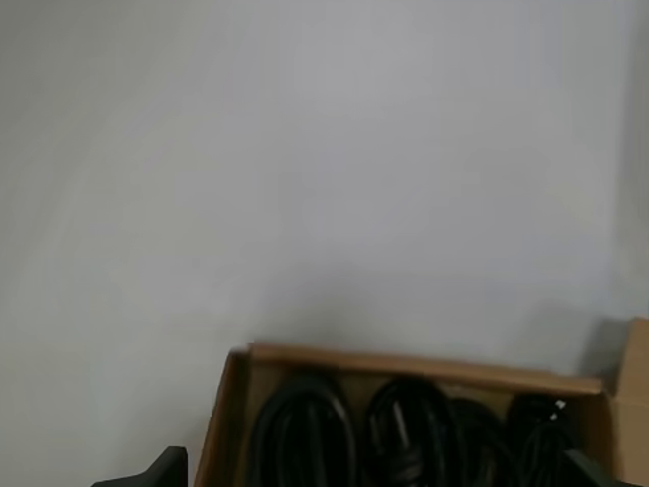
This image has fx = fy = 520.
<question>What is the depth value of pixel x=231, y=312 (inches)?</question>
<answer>11.6 in</answer>
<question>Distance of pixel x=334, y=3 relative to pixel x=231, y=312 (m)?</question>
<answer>0.224 m</answer>
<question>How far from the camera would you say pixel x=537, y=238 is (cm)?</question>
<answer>32.9 cm</answer>
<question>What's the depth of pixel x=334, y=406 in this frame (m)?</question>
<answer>0.251 m</answer>
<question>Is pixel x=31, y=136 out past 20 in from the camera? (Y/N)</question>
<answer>N</answer>
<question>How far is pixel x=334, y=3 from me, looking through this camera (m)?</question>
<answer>0.359 m</answer>
